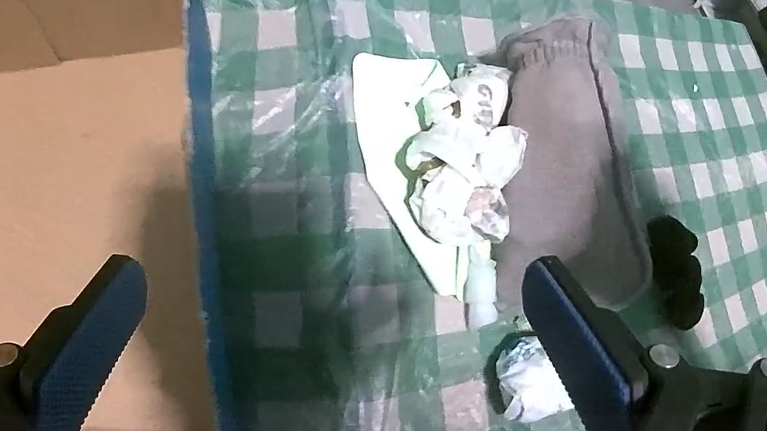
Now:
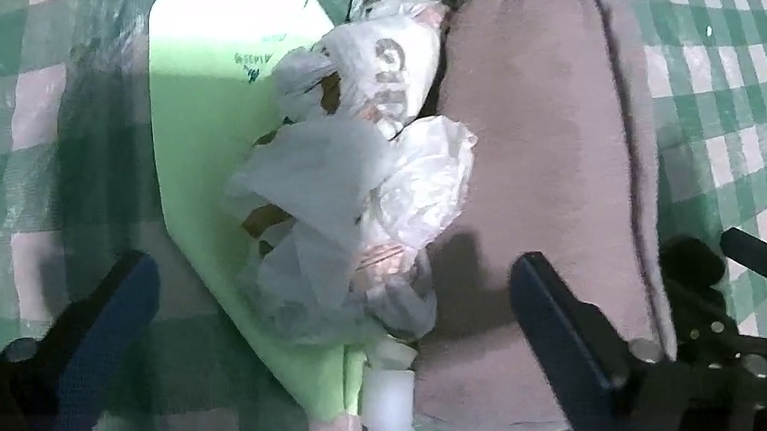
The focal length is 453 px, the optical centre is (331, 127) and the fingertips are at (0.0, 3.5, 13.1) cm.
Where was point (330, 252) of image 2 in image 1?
[461, 183]
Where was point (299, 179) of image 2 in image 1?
[446, 145]
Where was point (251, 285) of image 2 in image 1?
[416, 204]
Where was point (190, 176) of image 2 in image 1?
[378, 151]
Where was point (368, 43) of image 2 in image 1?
[474, 86]
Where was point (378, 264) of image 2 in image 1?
[479, 197]
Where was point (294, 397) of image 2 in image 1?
[429, 280]
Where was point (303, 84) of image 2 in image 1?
[441, 106]
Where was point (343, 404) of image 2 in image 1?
[455, 286]
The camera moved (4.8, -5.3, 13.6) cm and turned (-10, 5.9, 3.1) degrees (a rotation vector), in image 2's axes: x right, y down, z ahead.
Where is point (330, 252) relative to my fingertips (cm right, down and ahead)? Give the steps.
Same point in image 1: (461, 183)
Lens distortion: small
With the camera's turn undone = (461, 183) rotated by (10, -5.9, -3.1) degrees = (412, 98)
Disparity in y = 98 - 252 = -154 px
Pixels from centre = 98 - 127 = -29 px
Depth = (focal length * move down - pixels from centre * move ahead) / disparity = (453 * (-5.3) - (-29) * 13.6) / (-154) = (-2400.9 - (-394.4)) / (-154) = -2006.5 / (-154) = 13.0 cm
Right of the camera = (x - centre x) * depth / focal length = (330 - 331) * 13.0 / 453 = 0.0 cm
Down from the camera = (y - centre y) * depth / focal length = (252 - 127) * 13.0 / 453 = 3.6 cm
From the fingertips = (right, down, depth) - fingertips = (0.0, 3.6, 13.0) - (0.0, 3.5, 13.1) = (0.0, 0.1, -0.1) cm
Between the fingers? yes
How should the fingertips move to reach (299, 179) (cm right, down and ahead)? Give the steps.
Same point in image 1: (446, 145)
Lens distortion: small
With the camera's turn undone = (446, 145) rotated by (10, -5.9, -3.1) degrees = (397, 61)
Disparity in y = 61 - 179 = -118 px
Pixels from centre = 61 - 127 = -66 px
Depth = (focal length * move down - pixels from centre * move ahead) / disparity = (453 * (-5.3) - (-66) * 13.6) / (-118) = (-2400.9 - (-897.6)) / (-118) = -1503.3 / (-118) = 12.7 cm
Right of the camera = (x - centre x) * depth / focal length = (299 - 331) * 12.7 / 453 = -0.9 cm
Down from the camera = (y - centre y) * depth / focal length = (179 - 127) * 12.7 / 453 = 1.5 cm
From the fingertips = (right, down, depth) - fingertips = (-0.9, 1.5, 12.7) - (0.0, 3.5, 13.1) = (-0.9, -2.0, -0.4) cm
Between the fingers? no
